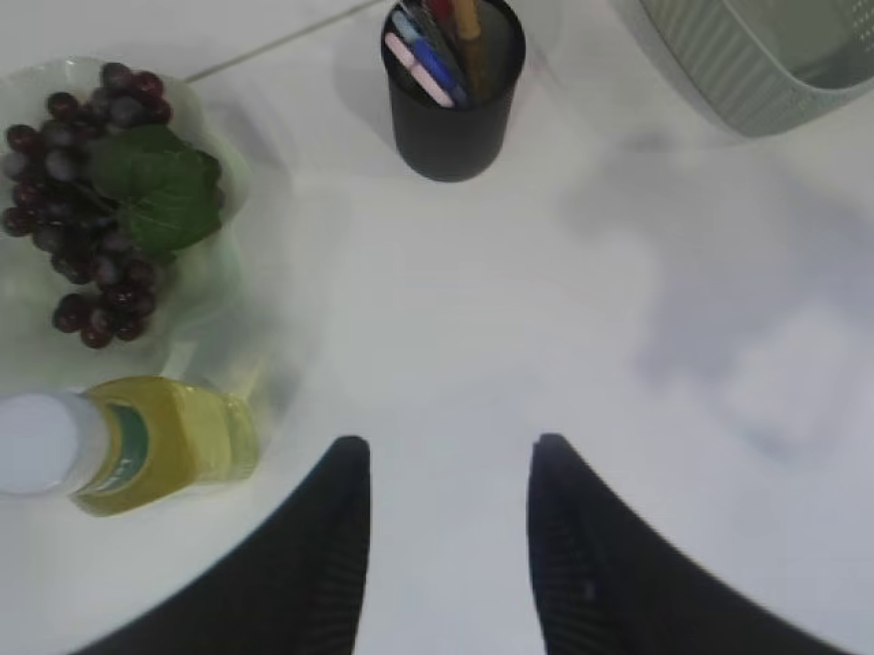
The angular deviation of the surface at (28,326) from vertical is 53°.
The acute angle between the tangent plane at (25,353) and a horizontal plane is 54°.
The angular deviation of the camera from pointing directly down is 10°.
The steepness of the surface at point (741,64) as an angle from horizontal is 84°.
